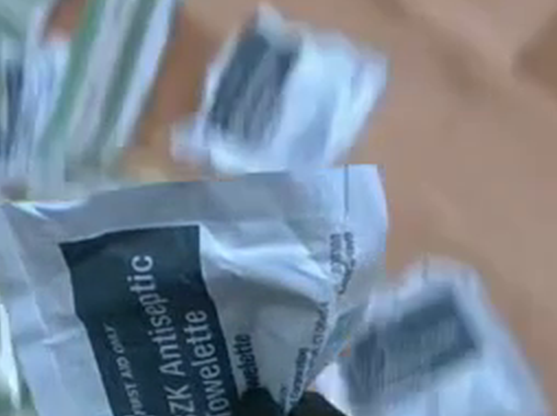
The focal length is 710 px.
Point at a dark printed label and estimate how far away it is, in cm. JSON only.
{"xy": [145, 305], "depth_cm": 10.1}
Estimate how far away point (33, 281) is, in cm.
10.2
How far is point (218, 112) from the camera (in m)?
0.218
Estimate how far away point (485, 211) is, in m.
0.191
